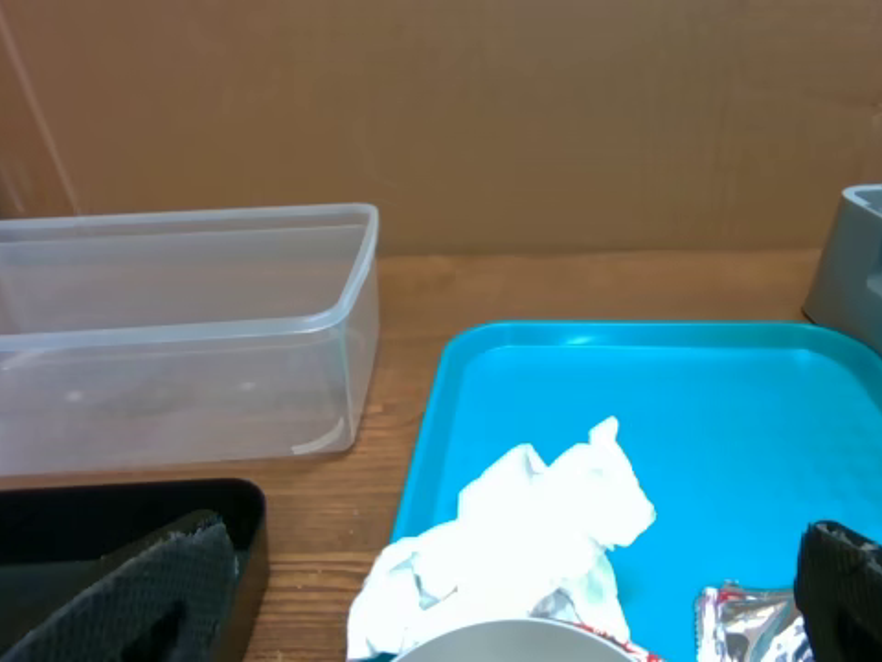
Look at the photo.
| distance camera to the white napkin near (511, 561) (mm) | 239 |
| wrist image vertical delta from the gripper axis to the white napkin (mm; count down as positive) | 115 |
